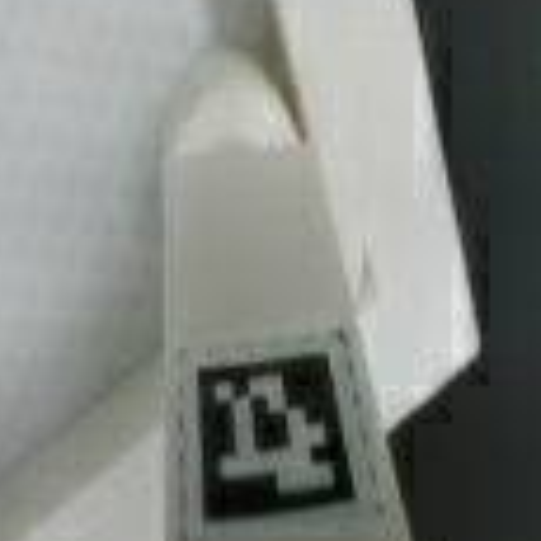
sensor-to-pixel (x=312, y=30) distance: 6.5 inches
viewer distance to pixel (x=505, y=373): 8.7 inches
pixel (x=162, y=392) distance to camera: 7.4 inches
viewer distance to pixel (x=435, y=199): 7.0 inches
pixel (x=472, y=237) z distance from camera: 8.3 inches
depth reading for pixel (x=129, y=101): 7.4 inches
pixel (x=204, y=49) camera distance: 7.4 inches
